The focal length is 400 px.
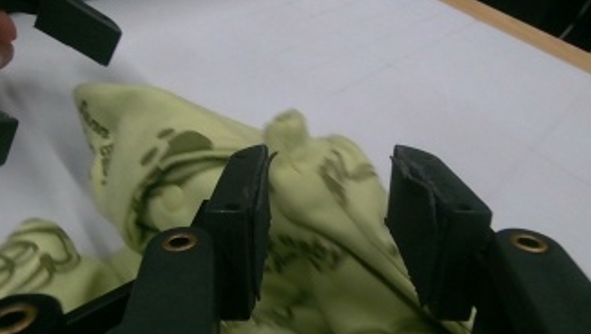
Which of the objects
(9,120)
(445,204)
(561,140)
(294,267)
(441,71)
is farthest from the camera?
(441,71)

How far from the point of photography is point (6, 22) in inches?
7.82

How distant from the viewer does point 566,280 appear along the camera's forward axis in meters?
0.058

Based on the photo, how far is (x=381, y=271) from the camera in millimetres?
99

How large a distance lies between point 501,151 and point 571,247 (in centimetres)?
7.3

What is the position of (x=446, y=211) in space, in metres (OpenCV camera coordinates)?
(0.028, 0.008, 0.073)

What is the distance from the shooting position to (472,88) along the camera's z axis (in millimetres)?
305

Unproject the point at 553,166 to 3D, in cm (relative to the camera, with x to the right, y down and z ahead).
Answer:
(16.8, -0.1, 25.3)

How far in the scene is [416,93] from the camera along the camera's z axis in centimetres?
29.0

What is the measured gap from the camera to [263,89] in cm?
26.9

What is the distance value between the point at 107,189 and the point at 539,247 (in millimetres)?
141

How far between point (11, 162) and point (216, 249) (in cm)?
18.5

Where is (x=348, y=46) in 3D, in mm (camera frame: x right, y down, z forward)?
(44, -99, 324)

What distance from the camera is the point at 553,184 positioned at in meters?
0.241

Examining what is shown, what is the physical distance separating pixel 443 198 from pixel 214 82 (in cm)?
22.0

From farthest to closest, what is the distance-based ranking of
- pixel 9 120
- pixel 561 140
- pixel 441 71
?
pixel 441 71, pixel 561 140, pixel 9 120

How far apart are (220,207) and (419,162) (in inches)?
1.87

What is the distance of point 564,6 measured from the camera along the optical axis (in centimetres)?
135.2

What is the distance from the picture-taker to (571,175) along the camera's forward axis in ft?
0.816

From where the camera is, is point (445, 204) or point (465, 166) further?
point (465, 166)

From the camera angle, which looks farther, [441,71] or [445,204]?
[441,71]

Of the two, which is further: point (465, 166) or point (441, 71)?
point (441, 71)

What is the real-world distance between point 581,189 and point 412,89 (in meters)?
0.126
